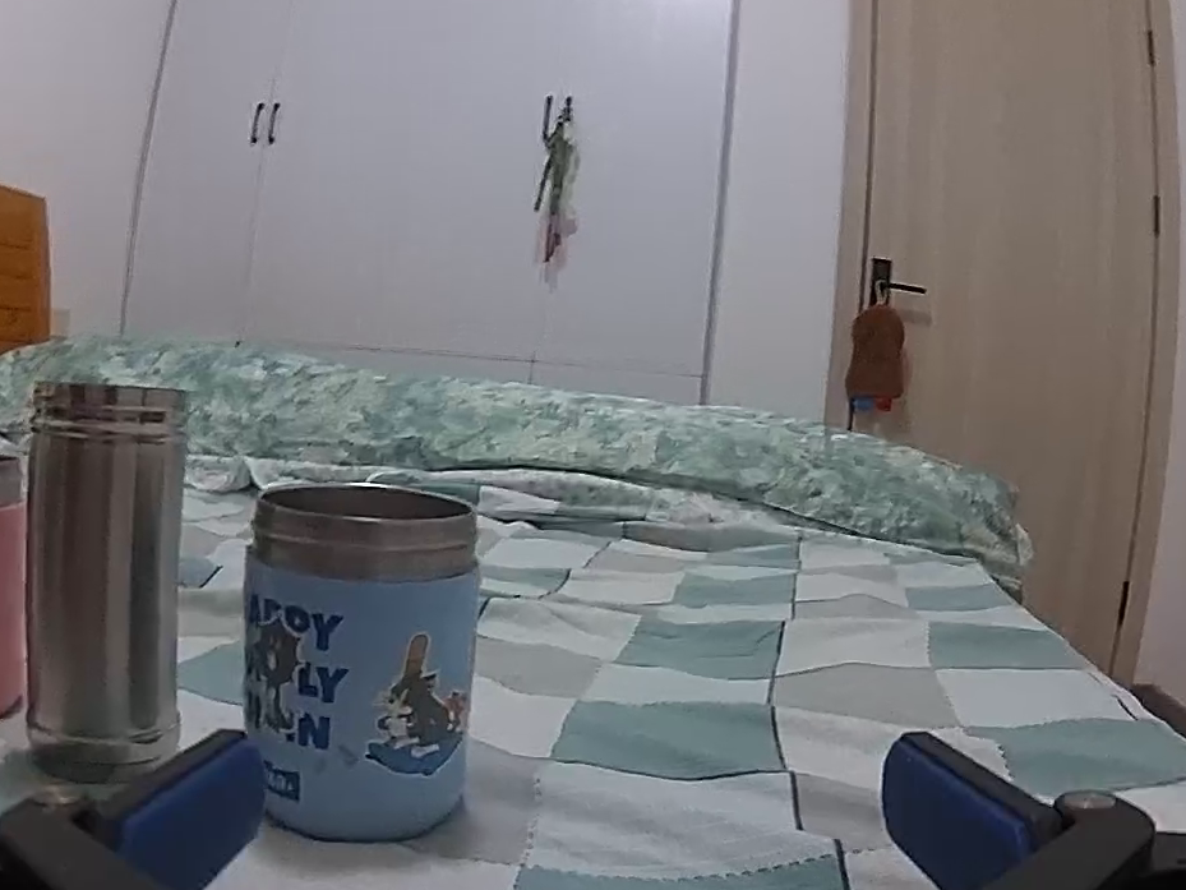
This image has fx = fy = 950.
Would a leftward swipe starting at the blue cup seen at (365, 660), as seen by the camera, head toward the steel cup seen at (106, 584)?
yes
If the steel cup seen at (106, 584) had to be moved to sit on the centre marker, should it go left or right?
right
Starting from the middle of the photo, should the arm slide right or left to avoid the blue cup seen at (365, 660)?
right
